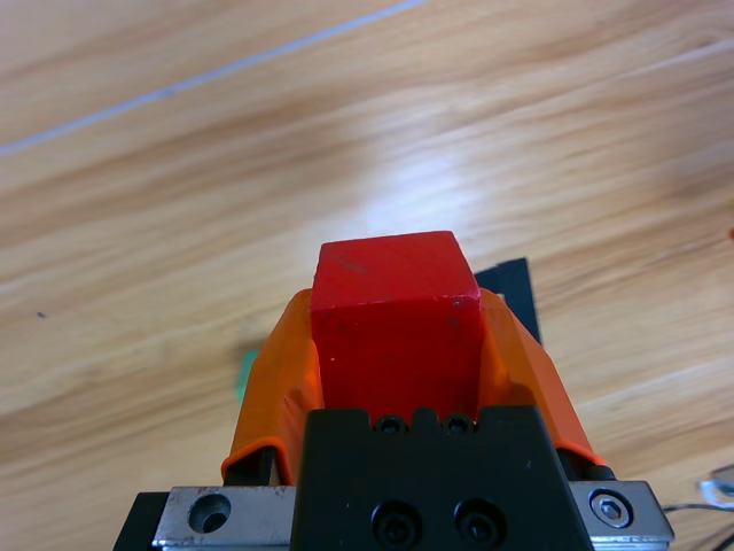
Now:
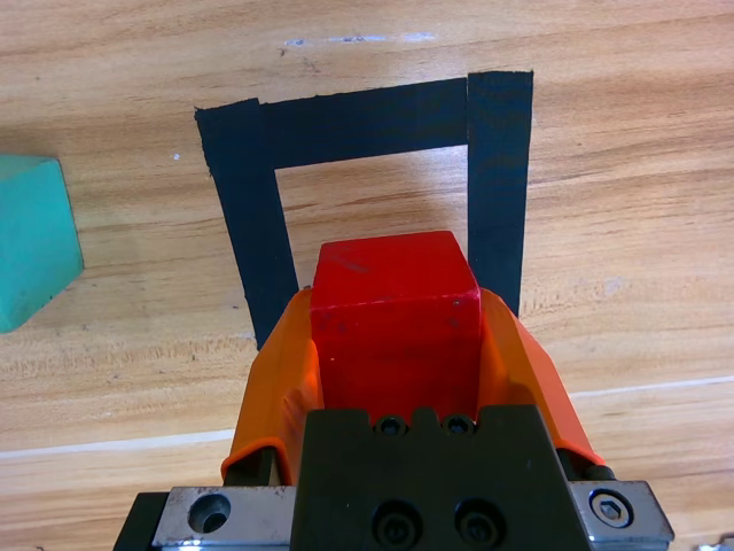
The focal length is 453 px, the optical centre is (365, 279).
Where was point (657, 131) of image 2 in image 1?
[593, 266]
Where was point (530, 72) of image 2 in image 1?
[525, 257]
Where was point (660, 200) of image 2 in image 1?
[604, 295]
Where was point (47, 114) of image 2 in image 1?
hidden
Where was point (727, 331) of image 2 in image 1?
[665, 349]
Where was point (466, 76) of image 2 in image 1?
[495, 265]
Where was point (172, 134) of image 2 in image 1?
hidden
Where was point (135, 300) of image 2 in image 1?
hidden
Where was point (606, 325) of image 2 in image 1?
[595, 361]
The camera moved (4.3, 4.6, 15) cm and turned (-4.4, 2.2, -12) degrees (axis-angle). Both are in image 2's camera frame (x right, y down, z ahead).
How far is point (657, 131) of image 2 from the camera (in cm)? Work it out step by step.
Same point in image 1: (593, 266)
Lens distortion: small
With the camera's turn undone = (593, 266) rotated by (4.4, -2.2, 12) degrees = (573, 277)
Disparity in y = 277 - 131 = 146 px
Pixels from centre = 277 - 279 = -2 px
Depth = (focal length * move down - pixels from centre * move ahead) / disparity = (453 * 4.6 - (-2) * 15) / 146 = (2083.8 - (-30)) / 146 = 2113.8 / 146 = 14.5 cm
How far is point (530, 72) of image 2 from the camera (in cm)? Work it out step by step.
Same point in image 1: (525, 257)
Lens distortion: small
With the camera's turn undone = (525, 257) rotated by (4.4, -2.2, 12) degrees = (511, 254)
Disparity in y = 254 - 72 = 182 px
Pixels from centre = 254 - 279 = -25 px
Depth = (focal length * move down - pixels from centre * move ahead) / disparity = (453 * 4.6 - (-25) * 15) / 182 = (2083.8 - (-375)) / 182 = 2458.8 / 182 = 13.5 cm
